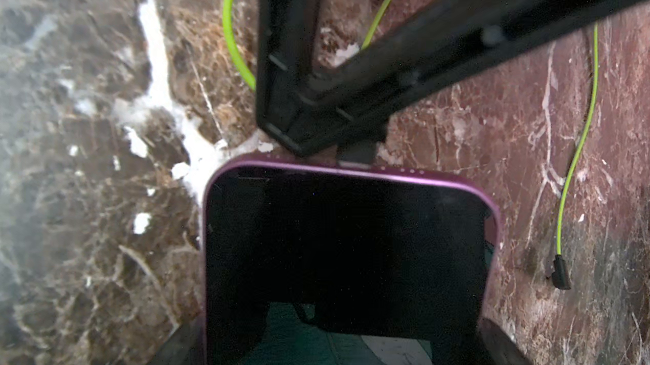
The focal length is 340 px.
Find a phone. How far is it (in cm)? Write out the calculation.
Position in the image: (331, 298)
Edge pixels: (205, 296), (482, 298)
Apparent span = √((482 - 205)² + (298 - 296)²) = 277 px
Real span ≈ 6.7 cm
Distance from the camera = focal length · real span / apparent span = 340 · 6.7 / 277 = 8.2 cm
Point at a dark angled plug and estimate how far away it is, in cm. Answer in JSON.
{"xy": [559, 277], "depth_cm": 22.2}
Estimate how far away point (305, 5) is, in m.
0.062
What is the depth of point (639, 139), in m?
0.303
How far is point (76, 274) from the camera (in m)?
0.105
